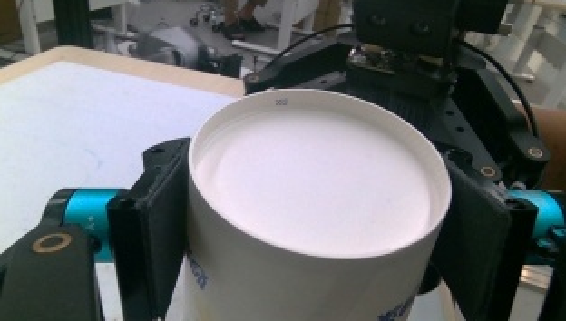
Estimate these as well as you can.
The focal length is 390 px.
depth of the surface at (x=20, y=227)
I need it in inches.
Around 10.9 in.

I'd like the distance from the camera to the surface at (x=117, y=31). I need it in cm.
Somewhere near 249.1 cm.

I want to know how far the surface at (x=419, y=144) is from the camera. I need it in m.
About 0.094 m from the camera.

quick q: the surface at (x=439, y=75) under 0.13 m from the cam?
no

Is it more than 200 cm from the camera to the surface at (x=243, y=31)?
yes

